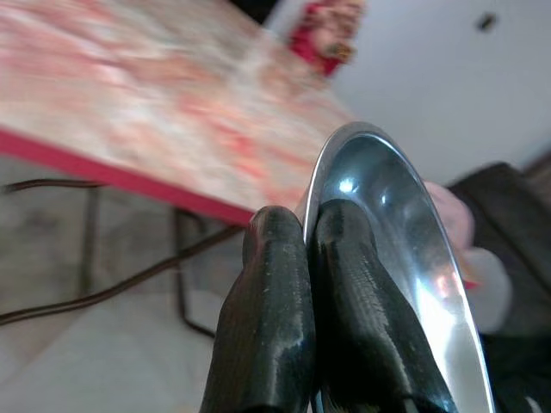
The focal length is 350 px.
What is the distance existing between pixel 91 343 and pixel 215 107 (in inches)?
28.07

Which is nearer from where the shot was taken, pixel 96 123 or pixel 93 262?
pixel 96 123

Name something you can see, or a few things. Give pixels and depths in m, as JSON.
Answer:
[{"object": "plate", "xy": [405, 258], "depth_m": 0.207}]

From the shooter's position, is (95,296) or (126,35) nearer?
(126,35)

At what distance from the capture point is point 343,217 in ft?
0.299

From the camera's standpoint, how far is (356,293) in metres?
0.062

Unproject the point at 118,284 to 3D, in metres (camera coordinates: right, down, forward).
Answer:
(-0.438, 0.212, 0.938)

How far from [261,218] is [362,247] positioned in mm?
28

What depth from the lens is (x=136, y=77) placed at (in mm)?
345

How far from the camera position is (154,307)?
0.967 meters

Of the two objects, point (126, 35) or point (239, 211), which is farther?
point (126, 35)

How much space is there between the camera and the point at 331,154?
0.386 feet

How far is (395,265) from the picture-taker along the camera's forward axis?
20.1cm

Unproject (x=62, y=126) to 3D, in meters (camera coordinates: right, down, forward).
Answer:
(-0.148, -0.055, 0.234)

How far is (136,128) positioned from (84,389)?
0.763 meters

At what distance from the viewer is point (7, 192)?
91.5cm

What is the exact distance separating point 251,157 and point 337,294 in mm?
331

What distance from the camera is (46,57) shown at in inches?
10.93
